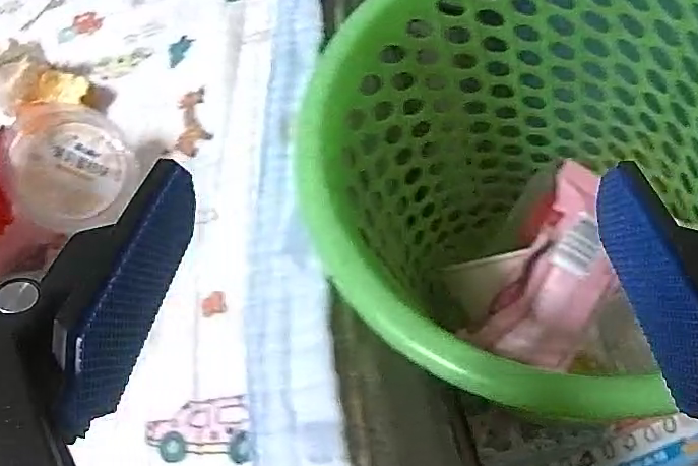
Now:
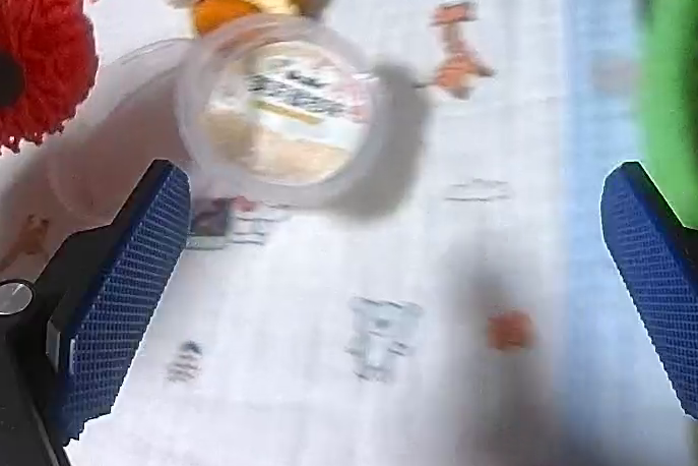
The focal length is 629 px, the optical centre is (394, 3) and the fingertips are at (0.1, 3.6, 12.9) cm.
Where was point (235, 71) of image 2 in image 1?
[41, 142]
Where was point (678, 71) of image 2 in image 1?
[325, 115]
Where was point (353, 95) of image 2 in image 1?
[115, 161]
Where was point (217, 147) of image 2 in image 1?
[29, 195]
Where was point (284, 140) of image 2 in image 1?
[70, 190]
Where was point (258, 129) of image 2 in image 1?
[55, 182]
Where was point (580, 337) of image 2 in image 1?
[255, 303]
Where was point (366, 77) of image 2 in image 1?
[125, 150]
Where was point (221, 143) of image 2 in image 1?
[31, 191]
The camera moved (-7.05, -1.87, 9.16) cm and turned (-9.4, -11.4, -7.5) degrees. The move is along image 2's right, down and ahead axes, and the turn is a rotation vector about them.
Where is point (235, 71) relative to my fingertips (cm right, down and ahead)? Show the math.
In image 1: (41, 142)
Lens distortion: too large to triangulate
Depth ≈ 21.0 cm
Right of the camera ≈ -5.5 cm
Down from the camera ≈ 2.3 cm
Offset = (right, down, depth) - fingertips = (-5.5, 2.3, 21.0) - (0.1, 3.6, 12.9) = (-5.6, -1.3, 8.1) cm
Is that point where the fingertips would close? no
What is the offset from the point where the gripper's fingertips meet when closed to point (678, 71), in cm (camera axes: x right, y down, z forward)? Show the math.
In image 1: (325, 115)
Lens distortion: too large to triangulate
Depth ≈ 18.5 cm
Right of the camera ≈ 9.0 cm
Down from the camera ≈ 2.2 cm
Offset = (right, down, depth) - fingertips = (9.0, 2.2, 18.5) - (0.1, 3.6, 12.9) = (8.9, -1.4, 5.6) cm
Is that point where the fingertips would close? no
